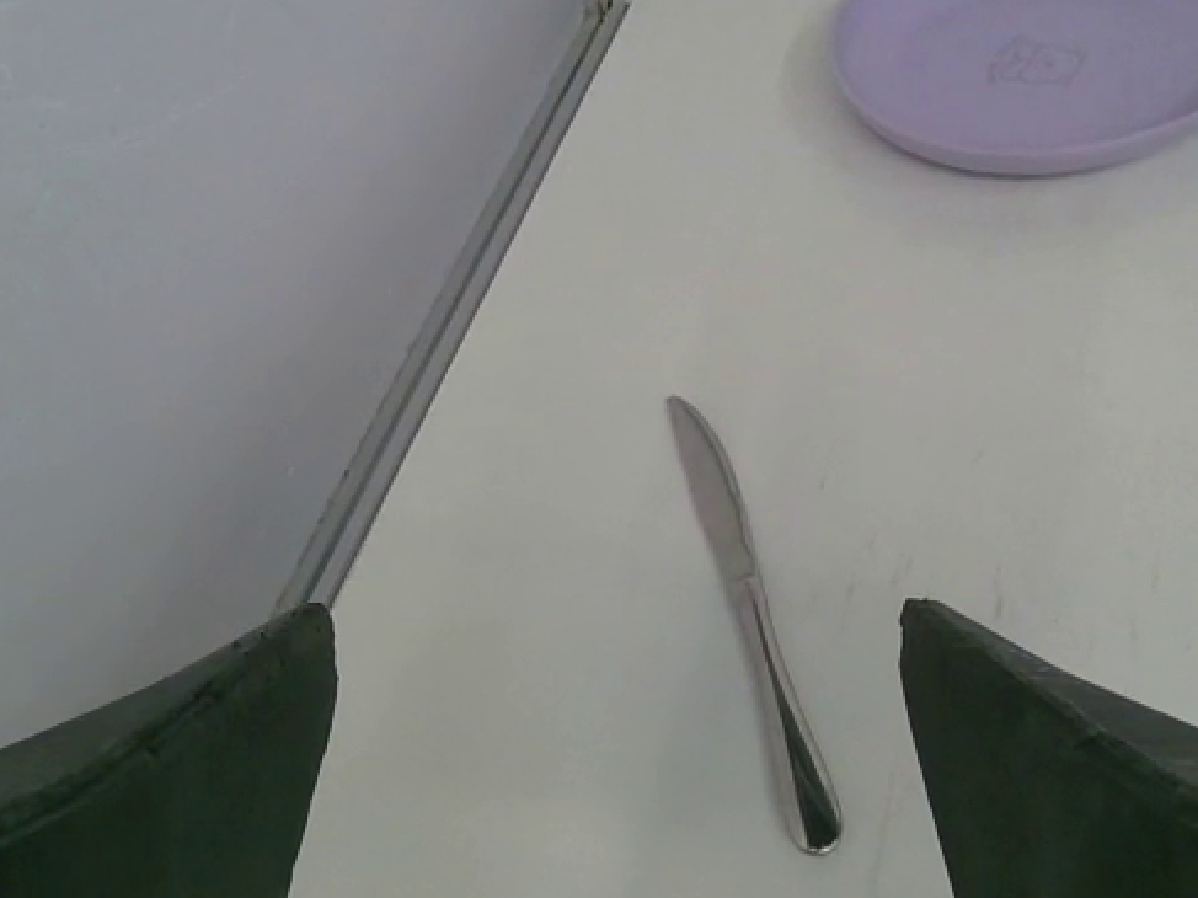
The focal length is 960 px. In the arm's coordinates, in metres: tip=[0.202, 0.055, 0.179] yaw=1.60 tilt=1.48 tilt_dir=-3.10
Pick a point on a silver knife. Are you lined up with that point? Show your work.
Silver knife: at (810, 810)
Spot straight below the gripper: (767, 882)
Offset right in the image ≈ 0.016 m
Offset up in the image ≈ 0.020 m
Image right, in the arm's axes = (cos(yaw), sin(yaw)) = (cos(1.60), sin(1.60)) = (-0.029, 1.000)
Image up, in the arm's axes = (-sin(yaw), cos(yaw)) = (-1.000, -0.029)
Move = offset right × image right + offset up × image up = 0.016 × (-0.029, 1.000) + 0.020 × (-1.000, -0.029) = (-0.020, 0.015) m
New position = tip + move = (0.202, 0.055) + (-0.020, 0.015) = (0.182, 0.070) m
Distance to move = √((-0.020)² + 0.015²) = 0.025 m
Lined up (within 0.02 m)? 0.025 ≥ 0.02, so no
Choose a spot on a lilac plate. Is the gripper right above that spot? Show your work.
Lilac plate: at (1019, 43)
Spot straight below the gripper: (767, 882)
Offset right in the image ≈ 0.161 m
Offset up in the image ≈ 0.378 m
Image right, in the arm's axes = (cos(yaw), sin(yaw)) = (cos(1.60), sin(1.60)) = (-0.029, 1.000)
Image up, in the arm's axes = (-sin(yaw), cos(yaw)) = (-1.000, -0.029)
Move = offset right × image right + offset up × image up = 0.161 × (-0.029, 1.000) + 0.378 × (-1.000, -0.029) = (-0.383, 0.150) m
New position = tip + move = (0.202, 0.055) + (-0.383, 0.150) = (-0.181, 0.205) m
Distance to move = √((-0.383)² + 0.150²) = 0.411 m
Lined up (within 0.02 m)? 0.411 ≥ 0.02, so no
